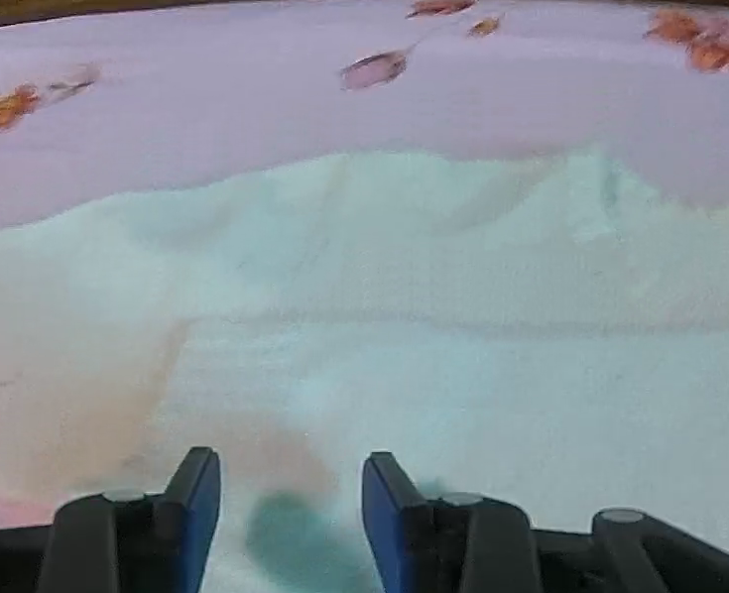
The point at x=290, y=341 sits 0.219 m from the camera.
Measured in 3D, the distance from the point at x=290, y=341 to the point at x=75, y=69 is 0.289 m.
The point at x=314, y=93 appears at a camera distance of 0.337 m.
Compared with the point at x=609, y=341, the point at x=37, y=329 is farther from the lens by 0.043 m.
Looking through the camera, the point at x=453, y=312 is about 0.218 m away.
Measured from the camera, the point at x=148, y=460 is 0.194 m away.
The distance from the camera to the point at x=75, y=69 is 0.411 m.
